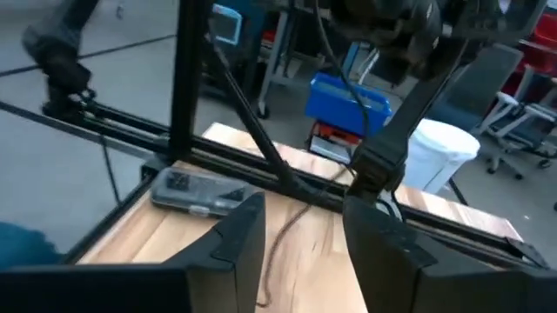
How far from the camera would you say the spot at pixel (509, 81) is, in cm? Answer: ~296.5 cm
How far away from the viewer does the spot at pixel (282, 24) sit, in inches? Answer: ~82.3 in
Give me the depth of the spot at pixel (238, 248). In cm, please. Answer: ~6.4 cm
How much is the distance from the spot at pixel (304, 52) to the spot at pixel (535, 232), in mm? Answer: ~2627 mm
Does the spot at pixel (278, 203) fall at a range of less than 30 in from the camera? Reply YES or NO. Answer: YES
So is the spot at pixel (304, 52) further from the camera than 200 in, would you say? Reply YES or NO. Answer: NO
